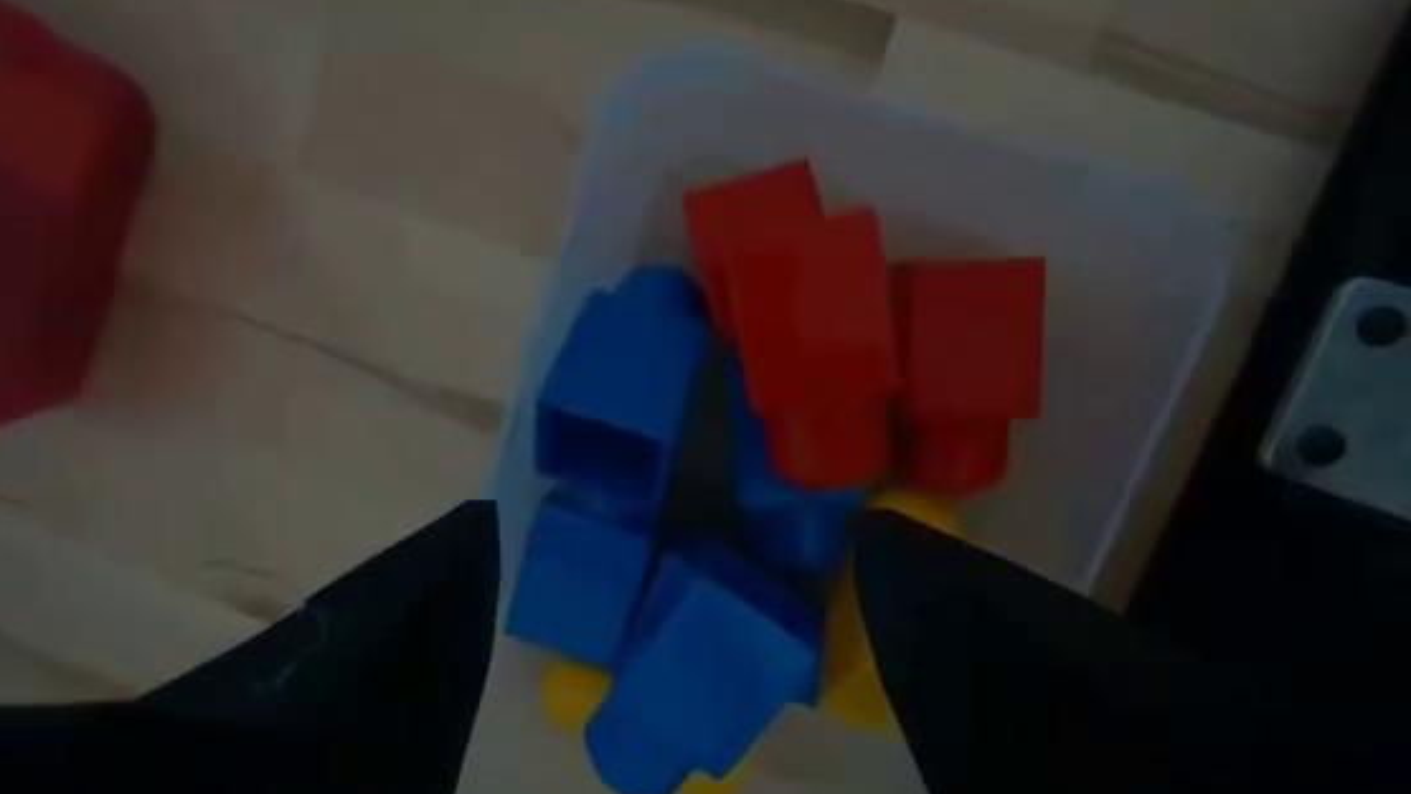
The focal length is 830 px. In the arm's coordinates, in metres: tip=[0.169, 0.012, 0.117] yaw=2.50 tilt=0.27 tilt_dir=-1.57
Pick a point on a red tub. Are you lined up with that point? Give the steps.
Red tub: pixel (54, 237)
Spot straight below the gripper: (719, 400)
Gap right in the image ≈ -0.179 m
Gap up in the image ≈ 0.045 m
Image right, in the arm's axes = (cos(yaw), sin(yaw)) = (cos(2.50), sin(2.50)) = (-0.801, 0.598)
Image up, in the arm's axes = (-sin(yaw), cos(yaw)) = (-0.598, -0.801)
Move = gap right × image right + gap up × image up = -0.179 × (-0.801, 0.598) + 0.045 × (-0.598, -0.801) = (0.116, -0.143) m
New position = tip + move = (0.169, 0.012) + (0.116, -0.143) = (0.285, -0.131) m
Distance to move = √(0.116² + (-0.143)²) = 0.184 m
Lined up (within 0.02 m)? 0.184 ≥ 0.02, so no
